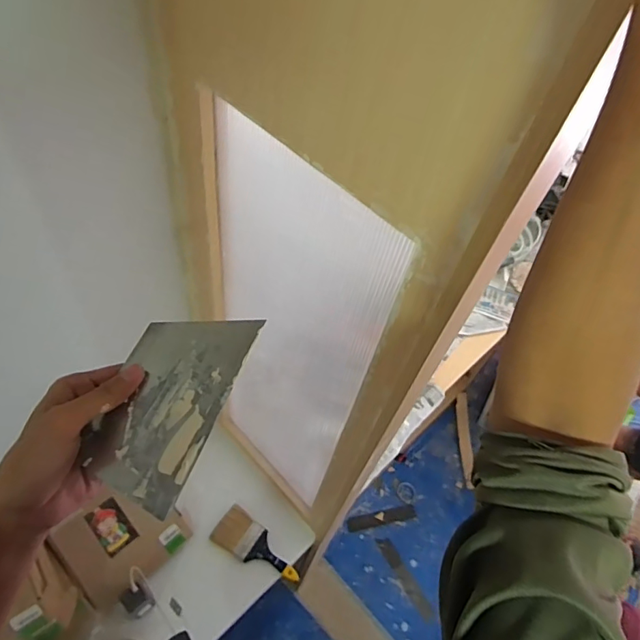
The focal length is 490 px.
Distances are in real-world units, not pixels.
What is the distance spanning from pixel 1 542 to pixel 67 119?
2.139 ft

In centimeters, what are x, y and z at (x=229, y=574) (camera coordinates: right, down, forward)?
(-23.9, 67.2, 128.8)

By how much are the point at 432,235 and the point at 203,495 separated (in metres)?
1.181

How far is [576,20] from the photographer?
29.2cm

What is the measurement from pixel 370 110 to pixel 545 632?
421mm

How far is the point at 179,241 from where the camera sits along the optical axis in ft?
3.125

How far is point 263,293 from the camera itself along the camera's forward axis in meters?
0.884

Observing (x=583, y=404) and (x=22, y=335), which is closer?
(x=583, y=404)

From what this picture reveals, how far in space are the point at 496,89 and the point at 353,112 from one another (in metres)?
0.155

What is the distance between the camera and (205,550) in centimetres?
130.1

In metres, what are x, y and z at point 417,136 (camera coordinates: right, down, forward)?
(0.087, -0.165, 0.438)

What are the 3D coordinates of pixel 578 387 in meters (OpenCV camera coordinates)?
(0.151, 0.040, 0.285)

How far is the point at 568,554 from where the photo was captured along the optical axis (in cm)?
24.1

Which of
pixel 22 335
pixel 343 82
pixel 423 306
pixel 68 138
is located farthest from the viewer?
pixel 22 335

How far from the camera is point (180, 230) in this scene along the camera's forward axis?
91.8cm

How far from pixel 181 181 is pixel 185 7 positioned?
0.939 ft

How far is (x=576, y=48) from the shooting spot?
298 mm

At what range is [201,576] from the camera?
127.3 cm

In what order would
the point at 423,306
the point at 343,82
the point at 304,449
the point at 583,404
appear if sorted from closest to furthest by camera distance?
the point at 583,404 → the point at 343,82 → the point at 423,306 → the point at 304,449

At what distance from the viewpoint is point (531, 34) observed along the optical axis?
12.67 inches

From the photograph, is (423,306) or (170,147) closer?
(423,306)

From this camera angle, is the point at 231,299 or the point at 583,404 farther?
the point at 231,299

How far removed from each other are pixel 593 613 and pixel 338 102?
0.449m
